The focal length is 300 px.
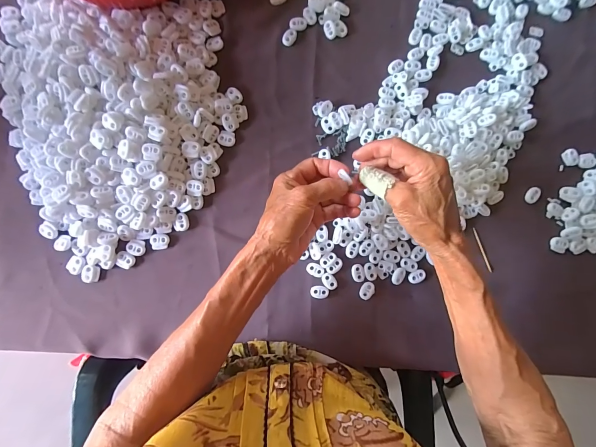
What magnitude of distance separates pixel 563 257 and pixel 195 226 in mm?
482

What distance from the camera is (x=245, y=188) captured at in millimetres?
382

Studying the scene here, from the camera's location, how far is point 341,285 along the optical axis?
0.380m

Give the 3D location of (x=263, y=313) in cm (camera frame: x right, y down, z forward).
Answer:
(-4.3, 11.3, 37.6)

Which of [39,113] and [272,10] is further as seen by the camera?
[272,10]

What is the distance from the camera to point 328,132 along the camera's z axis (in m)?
0.386

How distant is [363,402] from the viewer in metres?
0.308

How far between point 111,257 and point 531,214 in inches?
21.11

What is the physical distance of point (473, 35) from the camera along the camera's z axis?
0.396m

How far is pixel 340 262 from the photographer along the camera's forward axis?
1.242 ft

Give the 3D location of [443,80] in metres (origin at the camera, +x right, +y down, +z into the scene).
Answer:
(0.192, -0.188, 0.396)

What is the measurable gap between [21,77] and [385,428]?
0.540 m

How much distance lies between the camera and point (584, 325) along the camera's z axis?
1.284 feet

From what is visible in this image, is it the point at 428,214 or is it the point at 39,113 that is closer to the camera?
the point at 428,214

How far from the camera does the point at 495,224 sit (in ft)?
1.298

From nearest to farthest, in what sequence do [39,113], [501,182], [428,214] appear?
[428,214], [39,113], [501,182]

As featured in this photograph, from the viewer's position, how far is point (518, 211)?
15.59 inches

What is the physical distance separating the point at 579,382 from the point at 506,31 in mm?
1472

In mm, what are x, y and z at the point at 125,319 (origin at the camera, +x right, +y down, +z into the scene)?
(-209, 116, 364)

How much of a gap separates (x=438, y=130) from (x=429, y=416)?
370 millimetres

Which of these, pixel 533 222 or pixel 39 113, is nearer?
pixel 39 113

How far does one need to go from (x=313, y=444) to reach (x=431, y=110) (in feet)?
1.299

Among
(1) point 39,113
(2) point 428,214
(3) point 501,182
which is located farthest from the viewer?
(3) point 501,182
